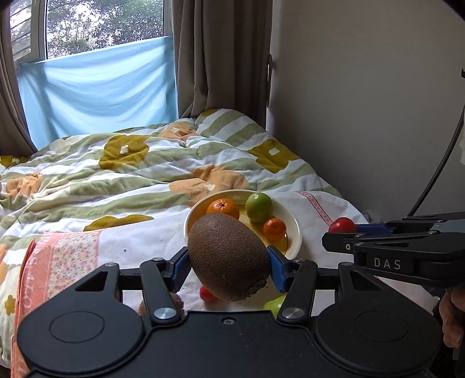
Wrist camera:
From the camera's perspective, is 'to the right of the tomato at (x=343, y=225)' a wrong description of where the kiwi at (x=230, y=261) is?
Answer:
yes
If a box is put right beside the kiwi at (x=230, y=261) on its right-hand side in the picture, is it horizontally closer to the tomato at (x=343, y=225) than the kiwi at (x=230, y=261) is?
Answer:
yes
